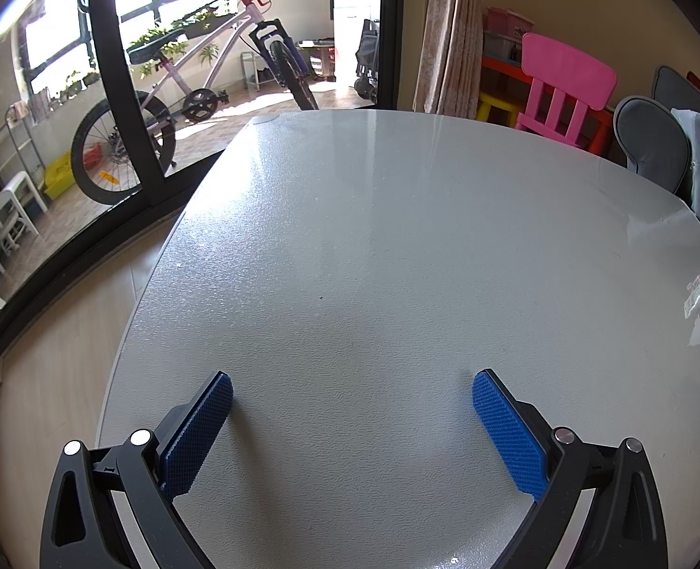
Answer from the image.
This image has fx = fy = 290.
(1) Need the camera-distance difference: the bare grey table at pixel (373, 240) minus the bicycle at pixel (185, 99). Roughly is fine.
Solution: Approximately -70 cm.
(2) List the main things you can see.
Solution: Table, gripper fingers, bicycle, plants, curtain, pink chair, grey chair
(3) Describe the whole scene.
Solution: A mostly bare, pale grey table fills most of the view, with two gripper fingers with blue pads at the bottom. Behind it on the left, a bicycle stands in a sunlit area with plants by the windows. On the right are a curtain, a pink chair and a dark grey chair back.
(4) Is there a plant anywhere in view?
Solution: Yes, there are green plants near the windows in the background.
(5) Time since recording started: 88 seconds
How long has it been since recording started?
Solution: It has been 88 seconds since recording started.
